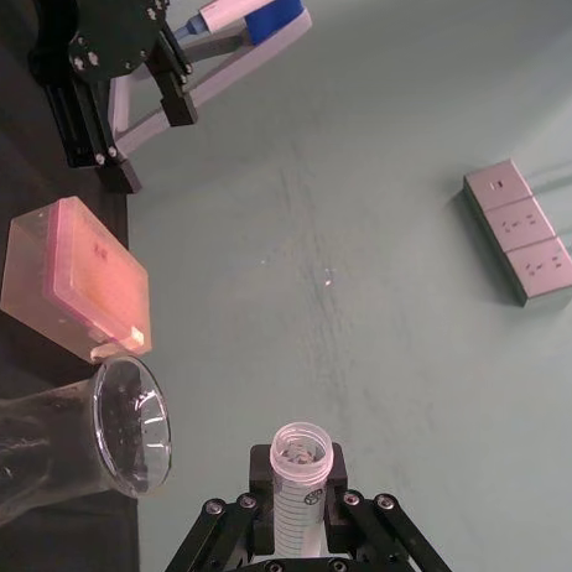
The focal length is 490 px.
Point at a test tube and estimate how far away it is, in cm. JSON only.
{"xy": [302, 453], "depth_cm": 14.6}
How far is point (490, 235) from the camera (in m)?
0.818
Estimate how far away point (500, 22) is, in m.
1.050
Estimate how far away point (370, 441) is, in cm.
74.2
